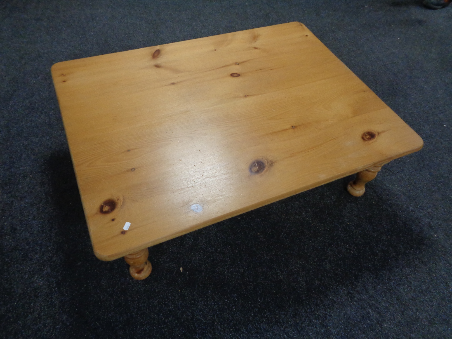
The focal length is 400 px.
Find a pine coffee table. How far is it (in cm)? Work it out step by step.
Pixel: (214, 133)
Edges: (73, 157), (393, 111)
Apparent size = √((393 − 73)² + (157 − 111)²) = 323 px
Actual size ≈ 108.0 cm
Depth = focal length × actual size ÷ apparent size = 400 × 108.0 ÷ 323 = 133.7 cm
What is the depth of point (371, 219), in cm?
167.1
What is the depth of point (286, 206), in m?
1.686
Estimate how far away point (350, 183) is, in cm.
172.0
